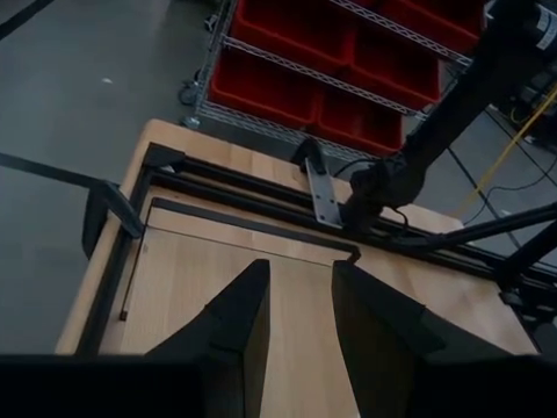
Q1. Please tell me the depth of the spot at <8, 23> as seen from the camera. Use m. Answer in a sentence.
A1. The range from the camera to the spot at <8, 23> is 2.13 m.

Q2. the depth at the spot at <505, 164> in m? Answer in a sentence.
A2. The estimated depth of the spot at <505, 164> from the camera is 3.74 m.

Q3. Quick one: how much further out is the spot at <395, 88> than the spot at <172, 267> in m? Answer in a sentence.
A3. The difference in camera distance, the spot at <395, 88> minus the spot at <172, 267>, is 1.63 m.

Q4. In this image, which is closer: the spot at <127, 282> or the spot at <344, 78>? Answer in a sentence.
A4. The nearer to the camera, of the spot at <127, 282> and the spot at <344, 78>, is the spot at <127, 282>.

